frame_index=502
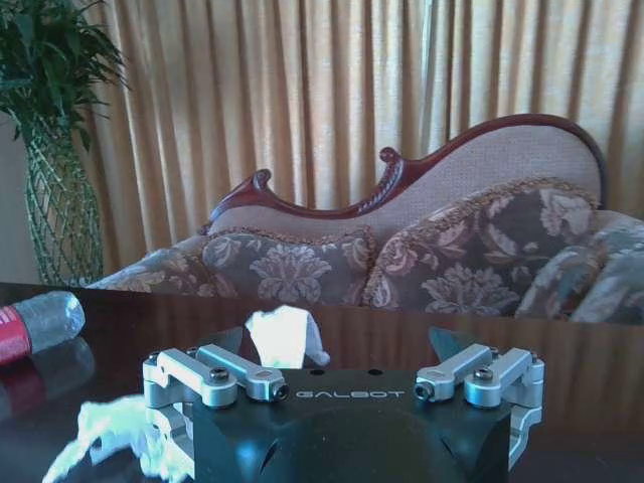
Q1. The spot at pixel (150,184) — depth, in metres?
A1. 2.54

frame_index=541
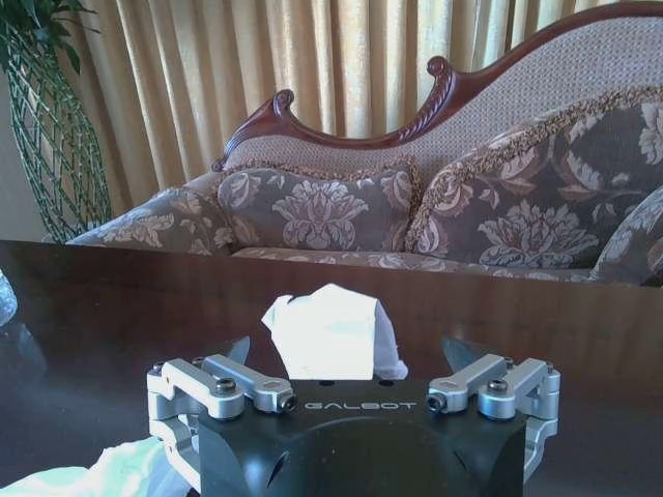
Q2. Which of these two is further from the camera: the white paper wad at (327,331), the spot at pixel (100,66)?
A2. spot at pixel (100,66)

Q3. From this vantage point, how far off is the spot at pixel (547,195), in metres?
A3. 1.13

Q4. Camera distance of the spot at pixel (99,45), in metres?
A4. 2.20

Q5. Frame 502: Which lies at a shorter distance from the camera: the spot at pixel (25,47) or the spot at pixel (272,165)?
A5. spot at pixel (25,47)

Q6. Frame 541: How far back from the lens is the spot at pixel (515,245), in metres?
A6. 1.15

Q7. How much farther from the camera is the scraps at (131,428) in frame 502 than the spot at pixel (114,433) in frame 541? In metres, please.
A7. 0.09

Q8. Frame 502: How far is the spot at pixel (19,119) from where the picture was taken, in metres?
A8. 1.77

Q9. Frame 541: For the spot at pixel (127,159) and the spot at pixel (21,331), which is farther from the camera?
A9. spot at pixel (127,159)

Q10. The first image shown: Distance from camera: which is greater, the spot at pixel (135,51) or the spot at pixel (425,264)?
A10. spot at pixel (135,51)

